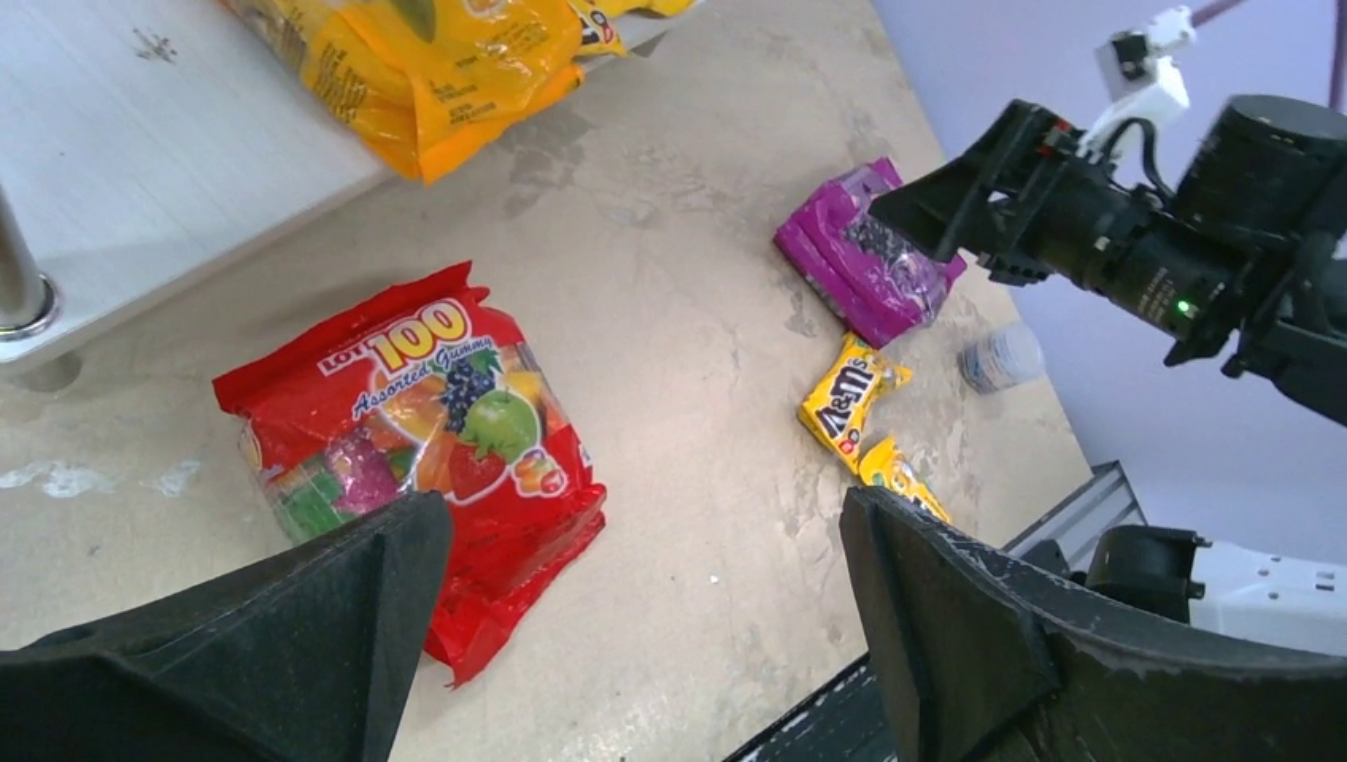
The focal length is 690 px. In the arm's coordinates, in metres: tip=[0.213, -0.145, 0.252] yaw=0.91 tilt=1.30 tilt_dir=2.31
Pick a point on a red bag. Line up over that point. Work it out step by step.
Red bag: pixel (399, 404)
Where the gripper would land: (405, 608)
Error right in the image ≈ -0.031 m
Error up in the image ≈ 0.073 m
Image right, in the arm's axes = (cos(yaw), sin(yaw)) = (cos(0.91), sin(0.91)) = (0.614, 0.790)
Image up, in the arm's axes = (-sin(yaw), cos(yaw)) = (-0.790, 0.614)
Move = error right × image right + error up × image up = -0.031 × (0.614, 0.790) + 0.073 × (-0.790, 0.614) = (-0.077, 0.020) m
Goal = tip + move = (0.213, -0.145) + (-0.077, 0.020) = (0.136, -0.125) m
Length of the move = √((-0.077)² + 0.020²) = 0.080 m
Already lined up (within 0.02 m)? 0.080 ≥ 0.02, so no
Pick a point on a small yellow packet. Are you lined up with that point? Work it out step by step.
Small yellow packet: pixel (863, 377)
Where the gripper would land: (405, 608)
Error right in the image ≈ 0.309 m
Error up in the image ≈ 0.189 m
Image right, in the arm's axes = (cos(yaw), sin(yaw)) = (cos(0.91), sin(0.91)) = (0.614, 0.790)
Image up, in the arm's axes = (-sin(yaw), cos(yaw)) = (-0.790, 0.614)
Move = error right × image right + error up × image up = 0.309 × (0.614, 0.790) + 0.189 × (-0.790, 0.614) = (0.040, 0.360) m
Goal = tip + move = (0.213, -0.145) + (0.040, 0.360) = (0.253, 0.215) m
Length of the move = √(0.040² + 0.360²) = 0.362 m
Lined up (within 0.02 m)? 0.362 ≥ 0.02, so no
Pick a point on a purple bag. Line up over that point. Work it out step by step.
Purple bag: pixel (872, 277)
Where the gripper would land: (405, 608)
Error right in the image ≈ 0.307 m
Error up in the image ≈ 0.269 m
Image right, in the arm's axes = (cos(yaw), sin(yaw)) = (cos(0.91), sin(0.91)) = (0.614, 0.790)
Image up, in the arm's axes = (-sin(yaw), cos(yaw)) = (-0.790, 0.614)
Move = error right × image right + error up × image up = 0.307 × (0.614, 0.790) + 0.269 × (-0.790, 0.614) = (-0.024, 0.408) m
Goal = tip + move = (0.213, -0.145) + (-0.024, 0.408) = (0.189, 0.263) m
Length of the move = √((-0.024)² + 0.408²) = 0.409 m
Already lined up (within 0.02 m)? 0.409 ≥ 0.02, so no
